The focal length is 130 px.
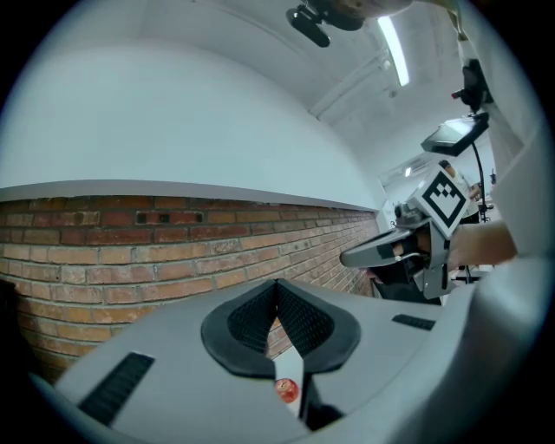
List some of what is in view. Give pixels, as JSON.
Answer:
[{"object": "apple", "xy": [286, 391]}]

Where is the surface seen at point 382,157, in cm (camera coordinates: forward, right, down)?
(227.5, 236.1, -139.5)

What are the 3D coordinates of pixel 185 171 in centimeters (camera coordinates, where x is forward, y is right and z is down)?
(30.8, -25.2, -13.5)

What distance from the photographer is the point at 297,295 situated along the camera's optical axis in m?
0.081

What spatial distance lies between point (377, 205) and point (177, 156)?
316.6 cm

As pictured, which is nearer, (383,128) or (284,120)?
(284,120)

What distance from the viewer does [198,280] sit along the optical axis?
1.192 feet

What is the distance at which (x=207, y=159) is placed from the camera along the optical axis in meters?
0.361

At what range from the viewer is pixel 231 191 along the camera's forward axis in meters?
0.417

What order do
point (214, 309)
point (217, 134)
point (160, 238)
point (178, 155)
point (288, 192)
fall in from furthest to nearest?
1. point (288, 192)
2. point (217, 134)
3. point (160, 238)
4. point (178, 155)
5. point (214, 309)

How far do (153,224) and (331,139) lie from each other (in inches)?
78.82

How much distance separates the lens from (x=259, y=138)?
557mm

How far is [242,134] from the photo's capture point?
1.614 ft

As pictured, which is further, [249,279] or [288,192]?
[288,192]

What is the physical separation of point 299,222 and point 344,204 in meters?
0.524

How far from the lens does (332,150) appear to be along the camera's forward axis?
1.322m

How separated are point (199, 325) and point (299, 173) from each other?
707 millimetres

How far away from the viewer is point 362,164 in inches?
102.59
